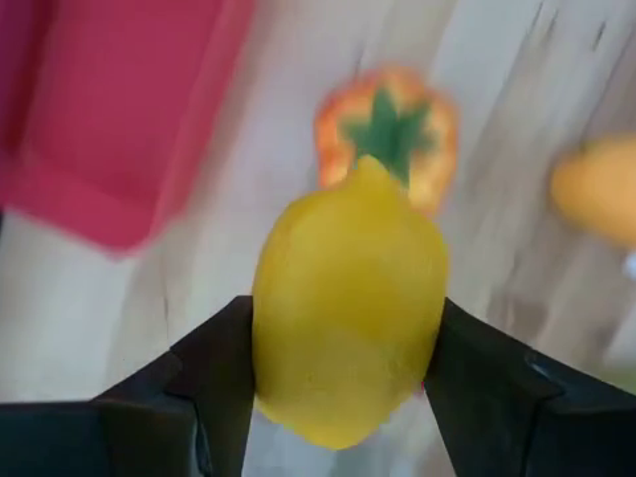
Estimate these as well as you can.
Please determine whether the red bin at <81, 113> is closer to the camera than the lemon at <350, 298>. Return a boolean. Answer: false
So how far is the red bin at <81, 113> from the point at <232, 203>? Answer in a sentence. Answer: My estimate is 111 millimetres.
Can you tell how far the point at <608, 98> is from the camera? Answer in a sentence. Answer: Its depth is about 253 millimetres.
does the point at <164, 366> sit further than 90 millimetres away from the lens
Return a boolean. Answer: false
